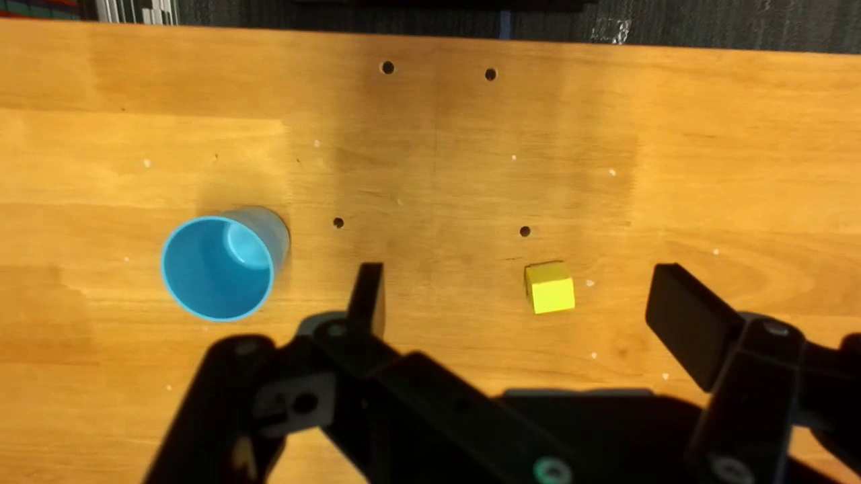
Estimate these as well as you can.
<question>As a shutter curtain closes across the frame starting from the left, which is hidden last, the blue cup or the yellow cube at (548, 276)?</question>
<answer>the yellow cube</answer>
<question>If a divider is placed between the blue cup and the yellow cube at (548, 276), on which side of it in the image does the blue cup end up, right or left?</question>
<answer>left</answer>
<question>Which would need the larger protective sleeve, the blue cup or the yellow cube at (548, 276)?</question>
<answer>the blue cup</answer>
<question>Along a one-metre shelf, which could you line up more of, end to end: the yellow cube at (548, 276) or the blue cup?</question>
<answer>the yellow cube</answer>
